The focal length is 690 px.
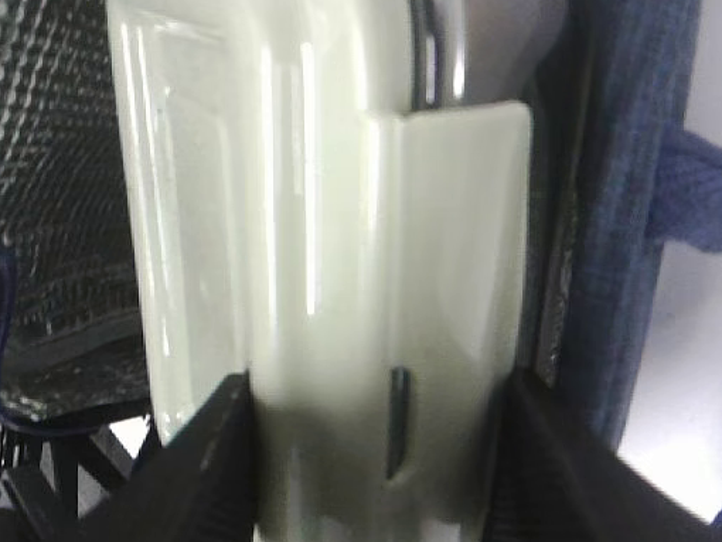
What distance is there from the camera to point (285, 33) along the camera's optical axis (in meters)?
0.08

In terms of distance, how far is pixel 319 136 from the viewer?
81 mm

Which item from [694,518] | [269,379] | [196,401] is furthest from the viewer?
[196,401]

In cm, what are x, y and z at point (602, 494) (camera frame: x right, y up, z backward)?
(2.7, -2.5, -7.8)

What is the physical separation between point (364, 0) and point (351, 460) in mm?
58

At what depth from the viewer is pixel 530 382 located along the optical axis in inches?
4.17

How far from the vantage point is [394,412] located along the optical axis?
3.56 inches

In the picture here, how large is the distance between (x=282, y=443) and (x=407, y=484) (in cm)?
1.8

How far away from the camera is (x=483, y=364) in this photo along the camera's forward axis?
93 mm

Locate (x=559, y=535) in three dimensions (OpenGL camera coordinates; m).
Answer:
(0.022, -0.030, -0.078)

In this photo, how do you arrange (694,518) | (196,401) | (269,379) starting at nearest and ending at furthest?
(694,518), (269,379), (196,401)

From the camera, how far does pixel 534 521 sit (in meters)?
0.09

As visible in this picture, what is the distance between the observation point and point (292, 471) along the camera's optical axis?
9.6cm

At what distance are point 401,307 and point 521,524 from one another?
0.119ft

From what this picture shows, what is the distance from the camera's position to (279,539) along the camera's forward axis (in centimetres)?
10.3

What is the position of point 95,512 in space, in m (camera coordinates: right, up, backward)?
(-0.028, -0.026, -0.076)

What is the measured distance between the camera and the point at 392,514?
0.10m

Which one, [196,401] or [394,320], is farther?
[196,401]

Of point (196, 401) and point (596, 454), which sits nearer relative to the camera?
point (596, 454)

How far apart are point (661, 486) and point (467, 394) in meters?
0.17

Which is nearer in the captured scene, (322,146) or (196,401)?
(322,146)
